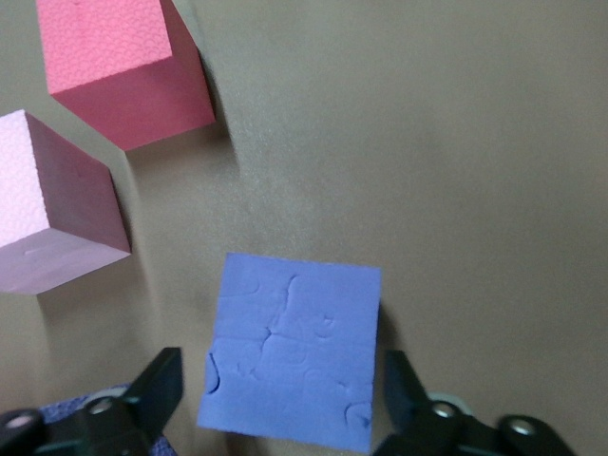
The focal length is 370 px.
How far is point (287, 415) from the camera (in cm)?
12.5
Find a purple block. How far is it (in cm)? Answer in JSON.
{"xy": [290, 374], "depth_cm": 12.8}
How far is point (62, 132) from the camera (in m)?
0.231
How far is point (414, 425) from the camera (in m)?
0.102
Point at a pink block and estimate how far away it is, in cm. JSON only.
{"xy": [62, 232], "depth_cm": 15.3}
